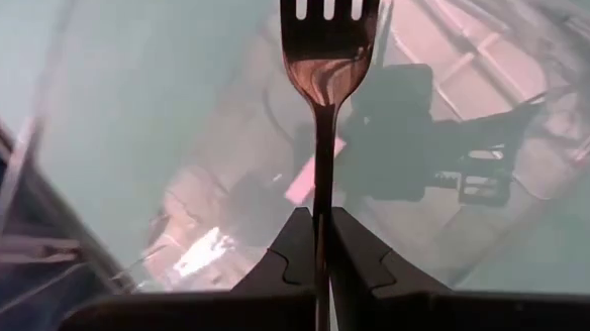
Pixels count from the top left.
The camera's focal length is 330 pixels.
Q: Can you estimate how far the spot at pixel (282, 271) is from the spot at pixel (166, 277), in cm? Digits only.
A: 17.7
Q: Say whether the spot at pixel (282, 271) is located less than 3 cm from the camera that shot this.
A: nope
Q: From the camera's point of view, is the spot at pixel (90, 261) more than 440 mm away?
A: nope
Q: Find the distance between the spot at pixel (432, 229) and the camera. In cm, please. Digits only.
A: 15.4
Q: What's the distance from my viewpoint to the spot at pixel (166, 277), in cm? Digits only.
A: 21.0
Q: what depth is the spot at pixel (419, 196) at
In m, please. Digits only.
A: 0.152
